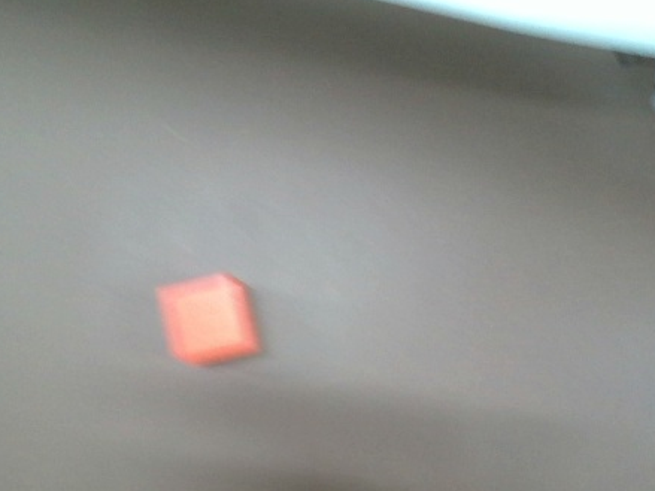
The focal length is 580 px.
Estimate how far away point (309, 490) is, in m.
0.433
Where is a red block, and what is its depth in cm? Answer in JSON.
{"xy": [206, 309], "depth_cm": 38.4}
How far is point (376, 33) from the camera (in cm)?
43.5
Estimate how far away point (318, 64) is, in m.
0.434
